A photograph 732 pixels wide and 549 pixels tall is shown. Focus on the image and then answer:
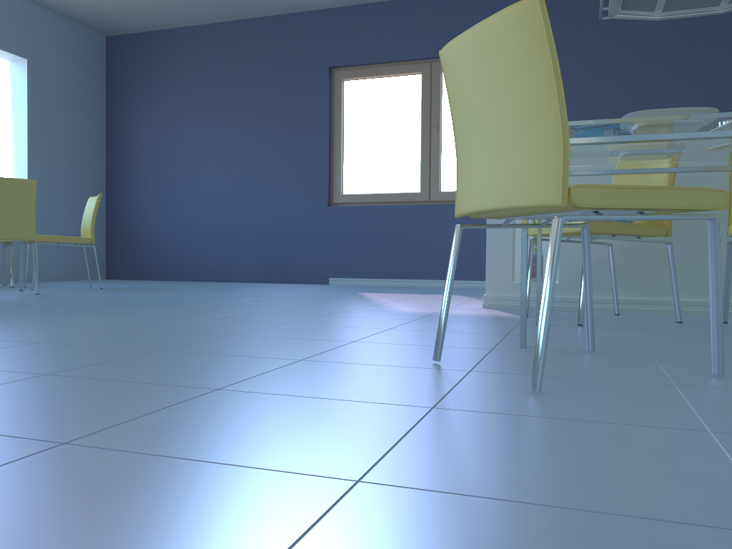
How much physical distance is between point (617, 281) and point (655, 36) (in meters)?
2.88

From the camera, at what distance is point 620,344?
1.80m

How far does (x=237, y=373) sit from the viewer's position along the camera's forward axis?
1.28m

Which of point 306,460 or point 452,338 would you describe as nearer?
point 306,460

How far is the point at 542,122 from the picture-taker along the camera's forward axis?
1148mm

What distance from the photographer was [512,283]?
310cm

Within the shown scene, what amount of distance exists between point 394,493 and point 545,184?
71 cm

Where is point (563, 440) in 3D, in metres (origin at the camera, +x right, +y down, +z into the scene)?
(0.26, 0.22, 0.82)

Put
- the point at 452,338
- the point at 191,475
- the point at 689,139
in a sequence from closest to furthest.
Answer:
the point at 191,475 → the point at 689,139 → the point at 452,338

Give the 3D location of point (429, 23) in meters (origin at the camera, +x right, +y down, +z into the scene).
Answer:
(0.55, -2.15, 5.43)

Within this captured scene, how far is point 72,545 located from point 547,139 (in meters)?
0.96

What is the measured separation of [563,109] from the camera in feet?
3.68

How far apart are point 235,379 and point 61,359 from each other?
50cm

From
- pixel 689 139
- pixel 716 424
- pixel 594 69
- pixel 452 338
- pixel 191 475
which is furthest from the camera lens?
pixel 594 69

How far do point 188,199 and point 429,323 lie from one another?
4.48 metres

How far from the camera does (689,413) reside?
3.21 feet

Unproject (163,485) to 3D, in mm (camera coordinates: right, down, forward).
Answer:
(-207, 215, 648)

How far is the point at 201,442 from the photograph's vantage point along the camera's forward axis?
2.62 ft

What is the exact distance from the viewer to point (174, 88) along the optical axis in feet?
20.6

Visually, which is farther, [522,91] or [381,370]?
[381,370]

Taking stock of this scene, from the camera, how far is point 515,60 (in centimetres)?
117

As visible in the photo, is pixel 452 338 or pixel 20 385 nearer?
pixel 20 385

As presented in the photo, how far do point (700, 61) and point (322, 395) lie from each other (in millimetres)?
4860
